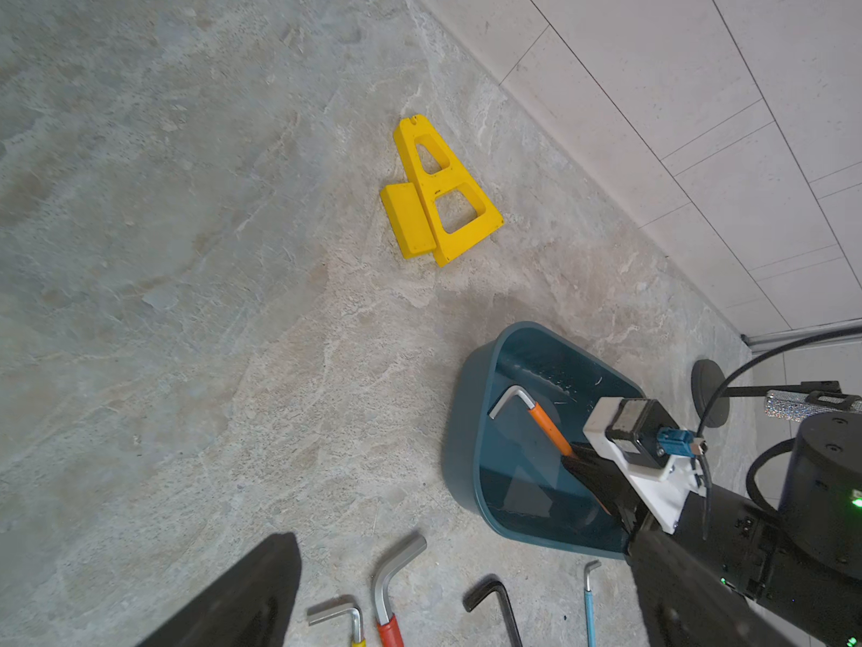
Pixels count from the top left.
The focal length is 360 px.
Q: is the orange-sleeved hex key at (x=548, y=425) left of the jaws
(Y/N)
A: N
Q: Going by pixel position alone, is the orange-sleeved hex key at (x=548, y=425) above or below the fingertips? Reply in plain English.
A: In the 2D image, the orange-sleeved hex key at (x=548, y=425) is above the fingertips.
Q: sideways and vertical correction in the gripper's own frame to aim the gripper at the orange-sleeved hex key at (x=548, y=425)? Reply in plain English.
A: Move the gripper 7.5 cm to the right and 13.3 cm down.
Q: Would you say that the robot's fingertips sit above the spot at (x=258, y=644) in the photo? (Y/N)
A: Y.
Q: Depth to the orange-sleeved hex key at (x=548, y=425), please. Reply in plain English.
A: Its depth is about 33.9 cm.
